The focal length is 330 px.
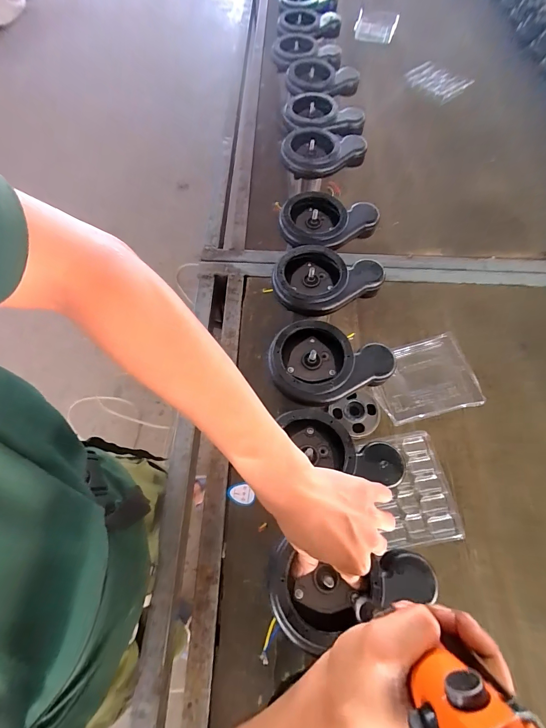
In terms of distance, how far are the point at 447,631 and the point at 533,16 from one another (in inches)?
85.98

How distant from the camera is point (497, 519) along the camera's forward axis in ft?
1.765

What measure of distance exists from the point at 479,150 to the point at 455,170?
91 millimetres

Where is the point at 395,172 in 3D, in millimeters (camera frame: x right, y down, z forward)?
(432, -673, 1178)

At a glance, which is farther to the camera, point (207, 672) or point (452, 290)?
point (452, 290)

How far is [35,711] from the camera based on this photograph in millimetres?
268

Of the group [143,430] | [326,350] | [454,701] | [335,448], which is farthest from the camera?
[143,430]

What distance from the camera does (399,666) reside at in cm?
19.5

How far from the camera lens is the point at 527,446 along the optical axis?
0.598 metres

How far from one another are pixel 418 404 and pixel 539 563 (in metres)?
0.290

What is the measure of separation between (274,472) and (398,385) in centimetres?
43.2

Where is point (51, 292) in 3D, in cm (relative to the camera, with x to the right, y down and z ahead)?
(-14.7, -4.7, 22.2)

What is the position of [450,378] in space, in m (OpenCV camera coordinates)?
(0.335, 0.027, 0.632)

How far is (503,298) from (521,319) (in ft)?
0.194

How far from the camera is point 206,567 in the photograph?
0.508 metres

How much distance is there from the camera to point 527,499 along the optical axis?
549 mm

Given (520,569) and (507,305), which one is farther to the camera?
(507,305)

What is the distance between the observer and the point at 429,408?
24.12 inches

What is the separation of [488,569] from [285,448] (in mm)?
454

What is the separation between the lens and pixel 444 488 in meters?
0.539

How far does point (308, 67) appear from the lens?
795 millimetres

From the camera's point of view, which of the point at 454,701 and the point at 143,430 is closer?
the point at 454,701

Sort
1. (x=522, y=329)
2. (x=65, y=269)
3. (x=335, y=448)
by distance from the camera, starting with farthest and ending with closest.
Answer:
(x=522, y=329)
(x=335, y=448)
(x=65, y=269)
